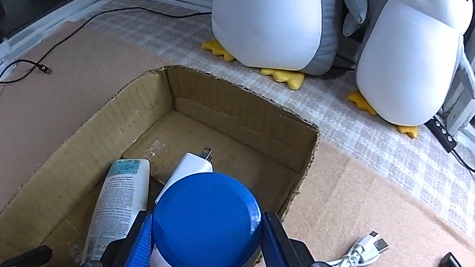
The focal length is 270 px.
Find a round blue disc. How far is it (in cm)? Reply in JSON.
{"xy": [205, 225], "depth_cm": 11.0}
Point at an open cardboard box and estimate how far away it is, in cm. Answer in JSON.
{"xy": [239, 96], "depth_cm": 22.3}
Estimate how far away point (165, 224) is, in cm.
11.1
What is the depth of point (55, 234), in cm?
20.7
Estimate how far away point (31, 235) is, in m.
0.19
